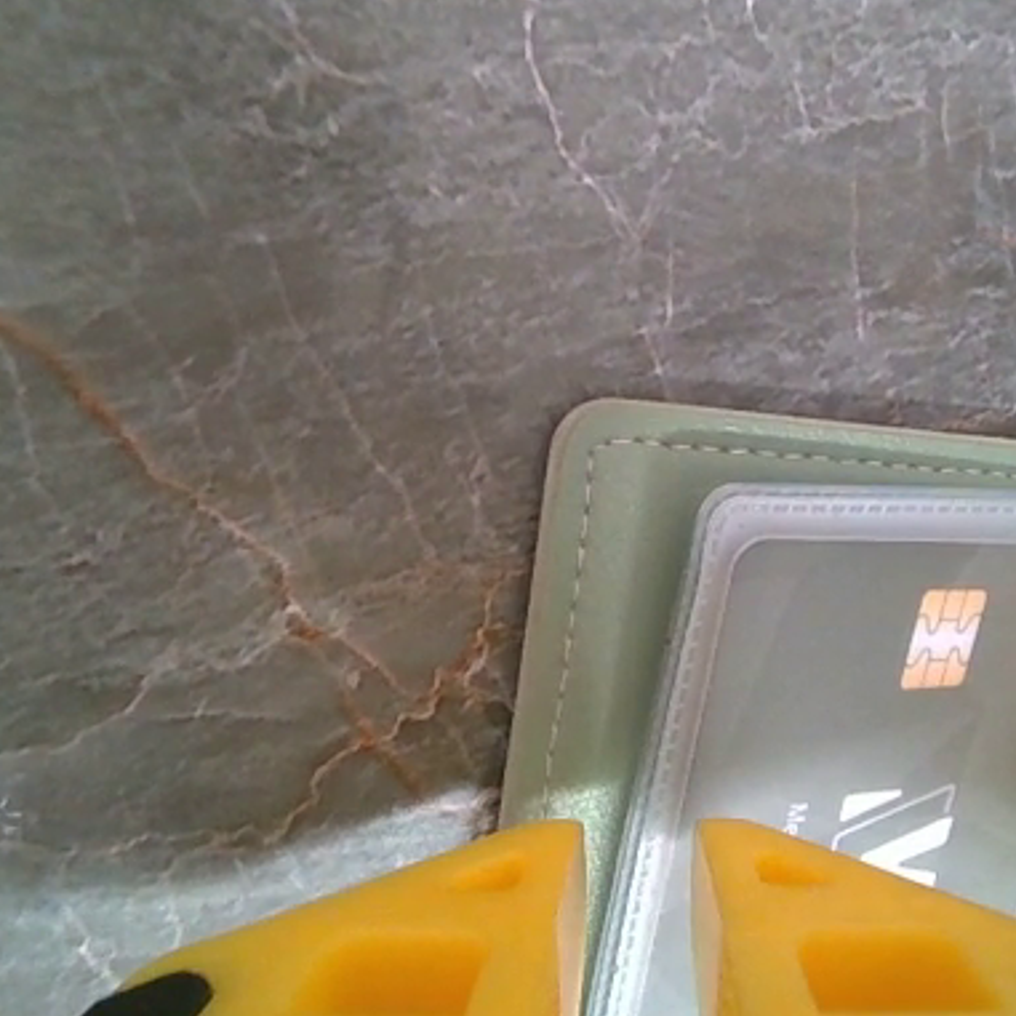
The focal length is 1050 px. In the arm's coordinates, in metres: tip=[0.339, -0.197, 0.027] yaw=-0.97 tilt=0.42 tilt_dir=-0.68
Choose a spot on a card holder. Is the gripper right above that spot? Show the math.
Card holder: at (577, 558)
Going straight down, the gripper lands at: (592, 796)
Offset right in the image ≈ 0.000 m
Offset up in the image ≈ 0.024 m
Image right, in the arm's axes = (cos(yaw), sin(yaw)) = (cos(-0.97), sin(-0.97)) = (0.565, -0.825)
Image up, in the arm's axes = (-sin(yaw), cos(yaw)) = (0.825, 0.565)
Move = offset right · image right + offset up · image up = 0.000 · (0.565, -0.825) + 0.024 · (0.825, 0.565) = (0.020, 0.014) m
Goal = tip + move = (0.339, -0.197) + (0.020, 0.014) = (0.359, -0.183) m
Length of the move = √(0.020² + 0.014²) = 0.024 m
Lined up (within 0.02 m)? 0.024 ≥ 0.02, so no
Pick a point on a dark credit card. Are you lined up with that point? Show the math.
Dark credit card: at (918, 718)
Going straight down, the gripper lands at: (592, 796)
Offset right in the image ≈ 0.035 m
Offset up in the image ≈ 0.003 m
Image right, in the arm's axes = (cos(yaw), sin(yaw)) = (cos(-0.97), sin(-0.97)) = (0.565, -0.825)
Image up, in the arm's axes = (-sin(yaw), cos(yaw)) = (0.825, 0.565)
Move = offset right · image right + offset up · image up = 0.035 · (0.565, -0.825) + 0.003 · (0.825, 0.565) = (0.022, -0.027) m
Goal = tip + move = (0.339, -0.197) + (0.022, -0.027) = (0.361, -0.224) m
Length of the move = √(0.022² + (-0.027)²) = 0.035 m
Lined up (within 0.02 m)? 0.035 ≥ 0.02, so no
